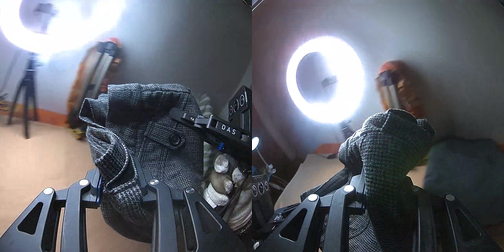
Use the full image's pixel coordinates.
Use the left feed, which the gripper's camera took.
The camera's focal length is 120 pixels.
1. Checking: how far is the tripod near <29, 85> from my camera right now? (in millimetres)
Approximately 176 mm.
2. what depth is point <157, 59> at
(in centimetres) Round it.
Approximately 36 cm.
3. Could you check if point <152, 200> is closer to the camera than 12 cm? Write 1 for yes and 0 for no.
1
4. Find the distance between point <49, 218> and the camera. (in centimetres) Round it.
Approximately 4 cm.
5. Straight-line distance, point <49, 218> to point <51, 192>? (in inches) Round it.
Approximately 1 in.
